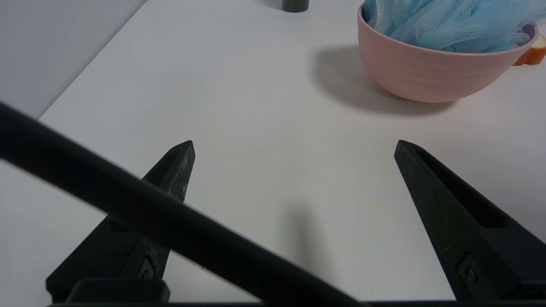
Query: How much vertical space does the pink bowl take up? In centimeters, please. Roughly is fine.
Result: about 7 cm
